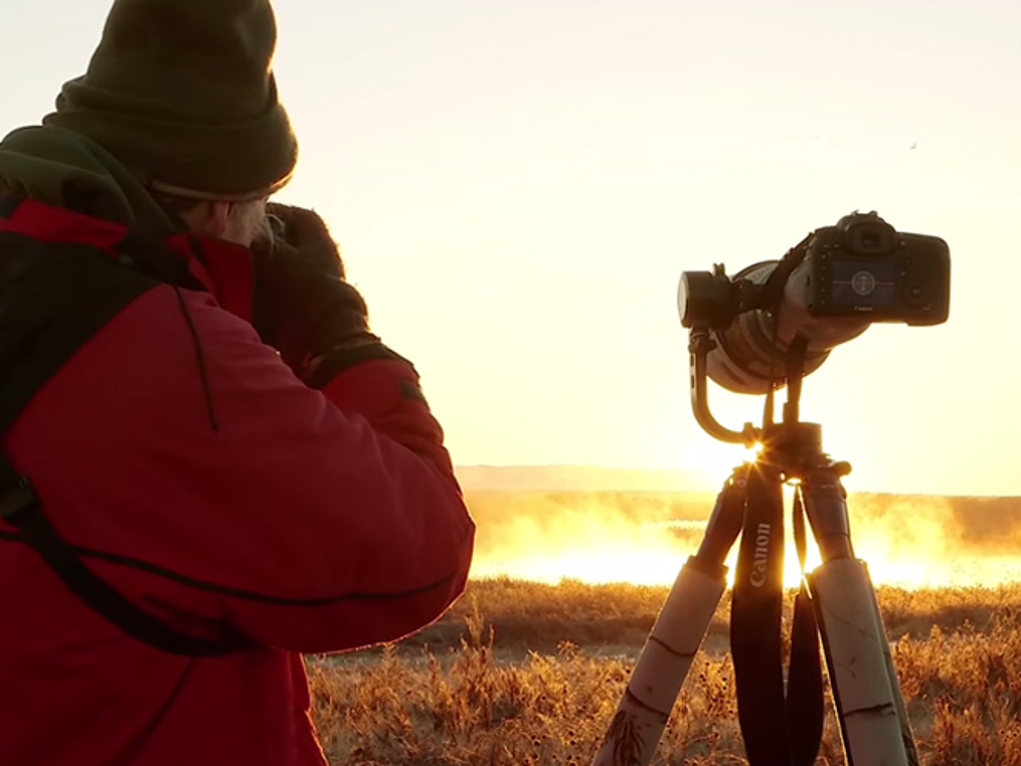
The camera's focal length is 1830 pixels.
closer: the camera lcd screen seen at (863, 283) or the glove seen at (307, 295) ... The glove.
